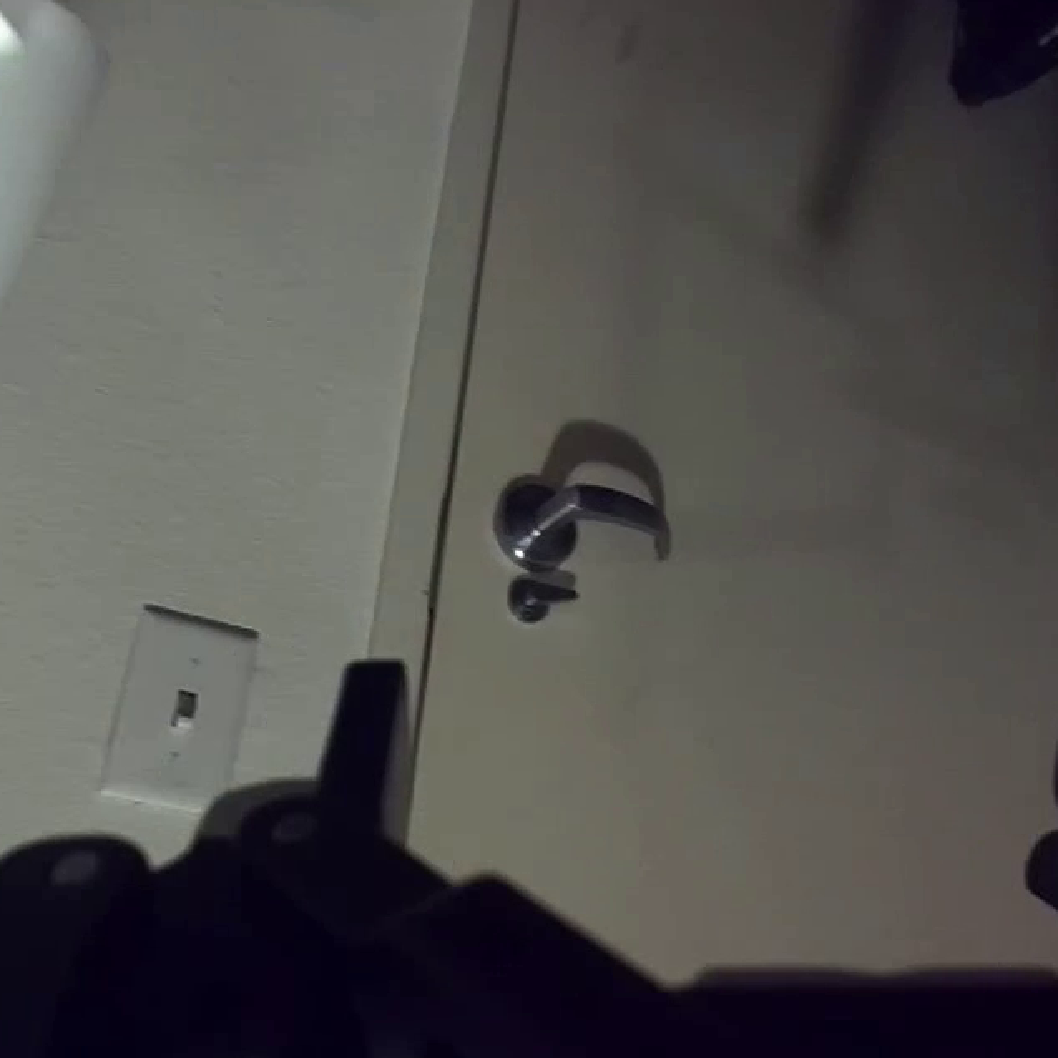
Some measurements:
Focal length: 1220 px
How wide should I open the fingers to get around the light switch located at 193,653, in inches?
It measures about 3.0in.
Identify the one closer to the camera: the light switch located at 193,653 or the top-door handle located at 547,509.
The light switch is in front.
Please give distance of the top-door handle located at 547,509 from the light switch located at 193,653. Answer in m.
My estimate is 0.298m.
